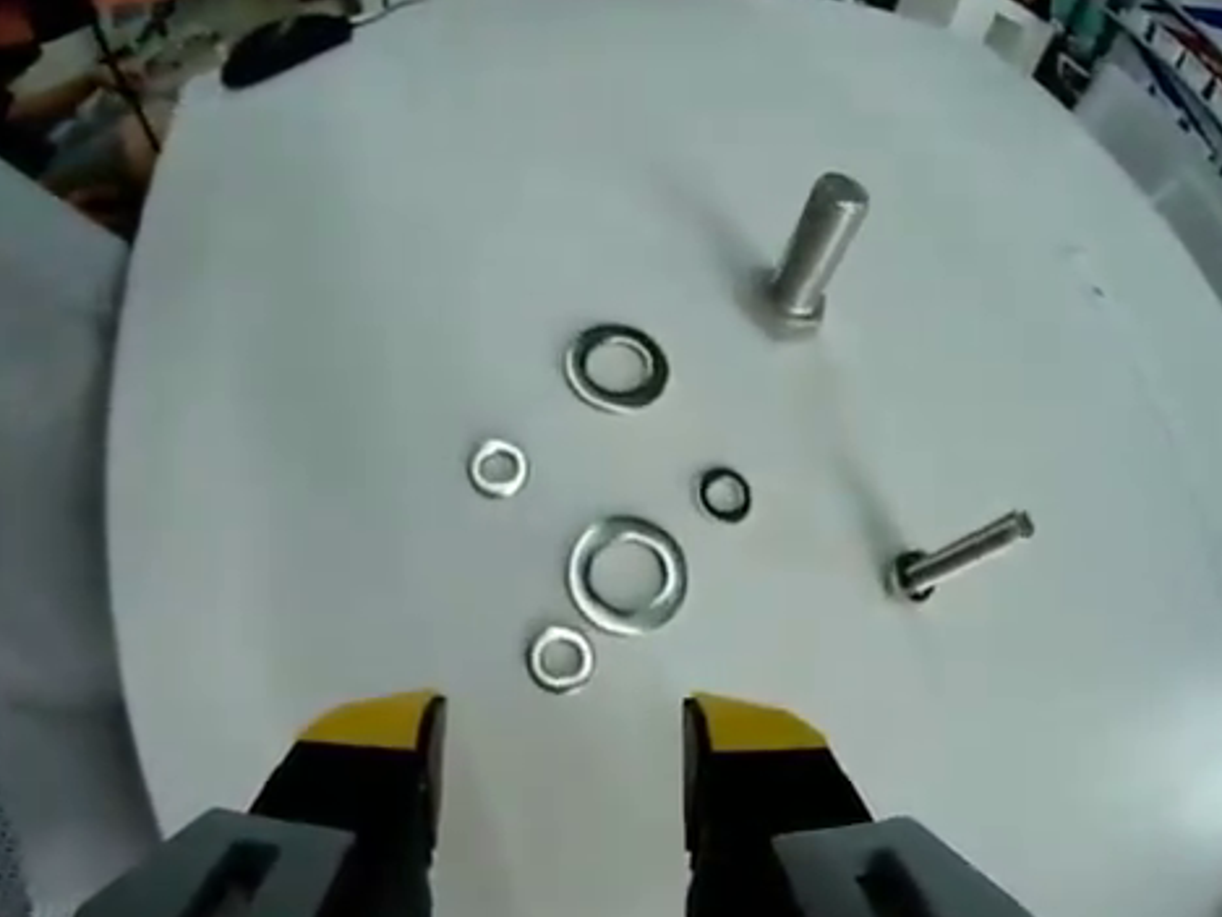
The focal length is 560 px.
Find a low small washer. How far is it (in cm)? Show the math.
Pixel: (554, 636)
Edges: (528, 659), (594, 659)
Apparent span = 594 − 528 = 66 px
True span ≈ 1.8 cm
Distance from the camera = focal length × true span ÷ apparent span = 560 × 1.8 ÷ 66 = 15.3 cm
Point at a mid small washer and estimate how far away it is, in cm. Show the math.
Pixel: (607, 335)
Edges: (565, 368), (667, 368)
Apparent span = 667 − 565 = 102 px
True span ≈ 3.5 cm
Distance from the camera = focal length × true span ÷ apparent span = 560 × 3.5 ÷ 102 = 19.2 cm
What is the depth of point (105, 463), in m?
0.18
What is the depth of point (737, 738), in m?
0.09
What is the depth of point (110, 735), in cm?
13.2
